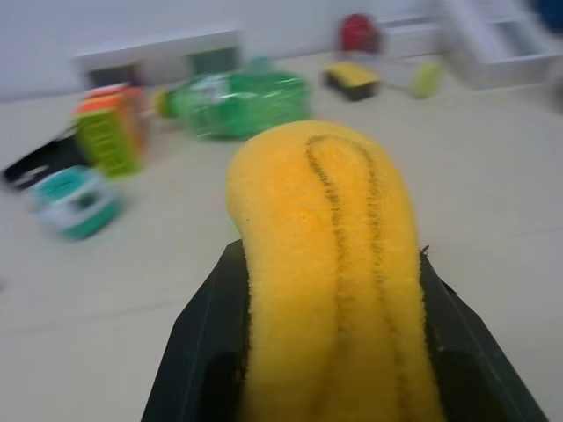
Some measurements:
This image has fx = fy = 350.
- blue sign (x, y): Not visible
- depth of the yellow plush toy at [330, 263]: 6.2 centimetres
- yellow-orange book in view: No
